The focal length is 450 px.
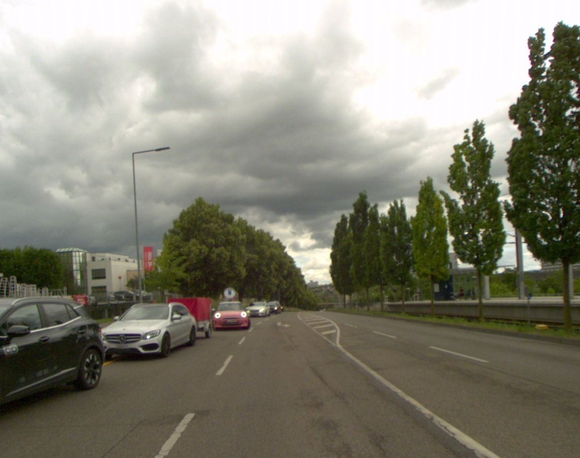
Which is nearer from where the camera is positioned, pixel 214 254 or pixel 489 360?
pixel 489 360

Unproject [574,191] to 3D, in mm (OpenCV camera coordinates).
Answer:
(8577, -1020, 14259)

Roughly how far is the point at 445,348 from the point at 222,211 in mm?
34525

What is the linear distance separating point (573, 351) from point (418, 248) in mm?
15202

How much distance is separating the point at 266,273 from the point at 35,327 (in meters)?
49.7

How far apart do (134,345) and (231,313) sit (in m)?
10.9

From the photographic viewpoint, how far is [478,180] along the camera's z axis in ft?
66.7

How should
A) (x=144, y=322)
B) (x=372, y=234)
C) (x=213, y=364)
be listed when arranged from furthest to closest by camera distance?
1. (x=372, y=234)
2. (x=144, y=322)
3. (x=213, y=364)

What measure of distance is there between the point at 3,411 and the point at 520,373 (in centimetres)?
865

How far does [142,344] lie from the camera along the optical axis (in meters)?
10.7

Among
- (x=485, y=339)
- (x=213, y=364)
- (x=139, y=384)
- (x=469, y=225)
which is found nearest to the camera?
(x=139, y=384)

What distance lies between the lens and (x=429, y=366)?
31.0 feet

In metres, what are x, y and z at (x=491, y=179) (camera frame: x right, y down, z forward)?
(8.69, -2.01, 20.37)

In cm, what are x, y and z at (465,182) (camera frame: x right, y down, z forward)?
(754, -188, 2034)

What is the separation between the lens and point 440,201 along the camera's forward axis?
2619 cm

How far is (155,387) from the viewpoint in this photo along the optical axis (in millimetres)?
8094

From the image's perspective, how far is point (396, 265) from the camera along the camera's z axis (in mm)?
32184

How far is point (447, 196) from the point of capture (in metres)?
21.9

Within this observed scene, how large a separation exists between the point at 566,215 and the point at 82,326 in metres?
14.2

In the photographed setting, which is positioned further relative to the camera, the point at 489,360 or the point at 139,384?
the point at 489,360

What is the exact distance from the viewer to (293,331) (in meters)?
19.8

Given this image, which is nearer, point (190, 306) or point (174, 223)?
point (190, 306)

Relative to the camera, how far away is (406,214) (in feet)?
104
